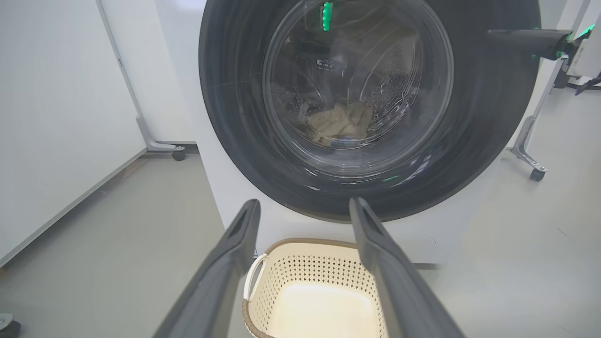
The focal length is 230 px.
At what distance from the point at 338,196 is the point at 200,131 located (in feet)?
0.98

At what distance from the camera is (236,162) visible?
1.427ft

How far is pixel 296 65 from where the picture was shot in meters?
0.40

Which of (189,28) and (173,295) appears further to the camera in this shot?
(173,295)

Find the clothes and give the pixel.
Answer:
(338, 123)

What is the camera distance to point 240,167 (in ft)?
1.45

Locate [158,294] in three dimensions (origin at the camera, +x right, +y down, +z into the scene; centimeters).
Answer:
(-30.8, 24.8, 48.3)

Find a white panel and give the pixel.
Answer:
(57, 118)

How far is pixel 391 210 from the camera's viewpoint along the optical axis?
0.42 meters

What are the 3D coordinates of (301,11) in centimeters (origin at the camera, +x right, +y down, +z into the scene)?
(0.0, -25.4, 33.8)

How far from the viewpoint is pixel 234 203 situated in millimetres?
545

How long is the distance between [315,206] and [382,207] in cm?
12.5

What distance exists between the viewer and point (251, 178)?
45.1cm

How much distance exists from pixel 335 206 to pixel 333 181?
1.92 inches

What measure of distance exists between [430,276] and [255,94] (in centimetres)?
66.0

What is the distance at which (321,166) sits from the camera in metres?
0.46

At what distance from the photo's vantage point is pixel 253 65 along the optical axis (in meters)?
0.38
